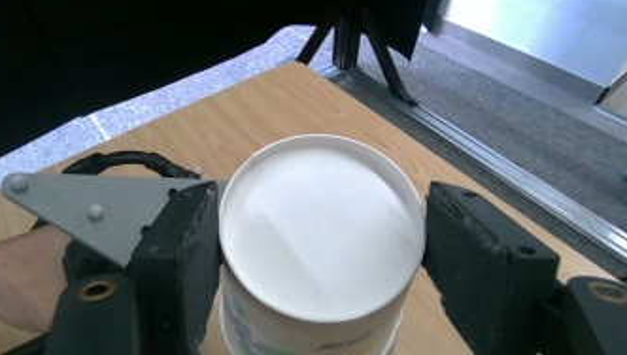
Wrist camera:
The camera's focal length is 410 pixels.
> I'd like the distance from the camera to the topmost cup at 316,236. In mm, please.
96mm
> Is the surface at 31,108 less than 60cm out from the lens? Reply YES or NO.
NO
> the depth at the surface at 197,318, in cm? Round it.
8cm
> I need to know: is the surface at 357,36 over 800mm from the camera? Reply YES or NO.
YES
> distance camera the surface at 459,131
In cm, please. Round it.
153cm
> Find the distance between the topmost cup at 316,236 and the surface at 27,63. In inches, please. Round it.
52in
